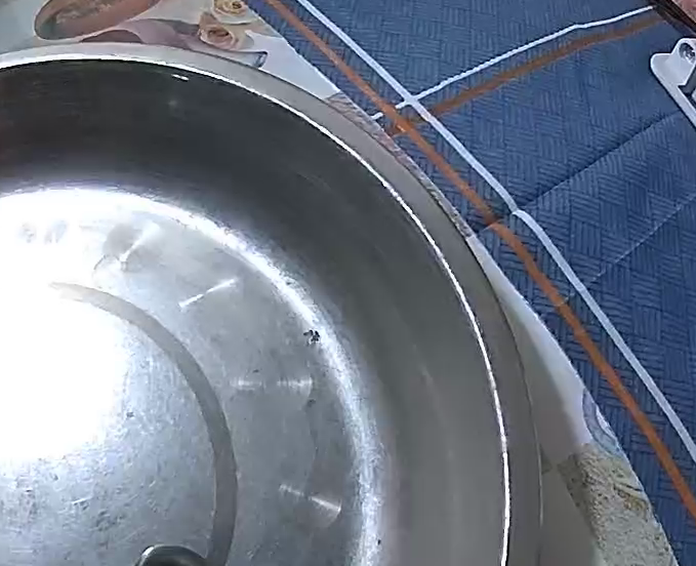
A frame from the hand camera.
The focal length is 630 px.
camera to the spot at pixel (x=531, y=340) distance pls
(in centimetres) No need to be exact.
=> roughly 16 centimetres
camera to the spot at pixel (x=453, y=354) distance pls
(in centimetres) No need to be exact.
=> roughly 13 centimetres
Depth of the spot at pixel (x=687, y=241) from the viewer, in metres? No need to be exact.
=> roughly 0.19 metres
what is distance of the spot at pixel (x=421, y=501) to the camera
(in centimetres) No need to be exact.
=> roughly 13 centimetres
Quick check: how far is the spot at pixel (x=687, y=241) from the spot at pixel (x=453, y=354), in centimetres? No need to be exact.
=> roughly 11 centimetres
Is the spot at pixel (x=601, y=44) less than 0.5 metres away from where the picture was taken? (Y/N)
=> Y
